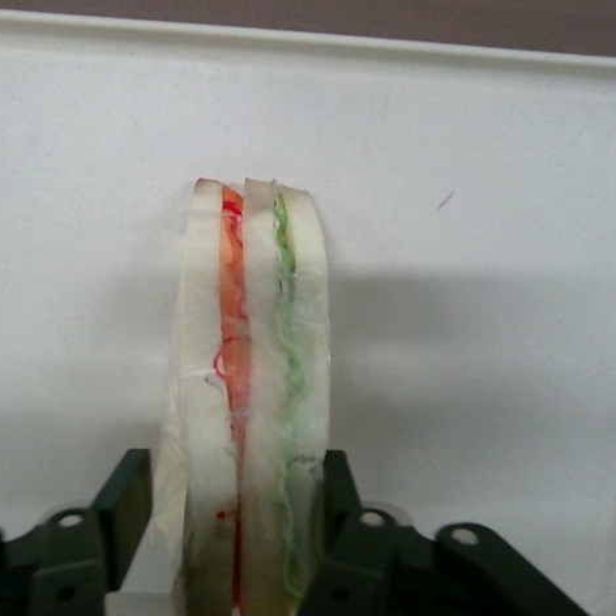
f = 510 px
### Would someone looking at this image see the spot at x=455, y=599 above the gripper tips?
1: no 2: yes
1

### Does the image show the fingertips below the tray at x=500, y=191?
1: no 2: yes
2

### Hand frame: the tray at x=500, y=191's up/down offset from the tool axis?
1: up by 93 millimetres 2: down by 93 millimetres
1

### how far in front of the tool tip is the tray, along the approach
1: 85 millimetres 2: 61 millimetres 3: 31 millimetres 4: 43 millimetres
2

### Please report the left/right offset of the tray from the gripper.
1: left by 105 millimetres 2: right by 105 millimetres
2

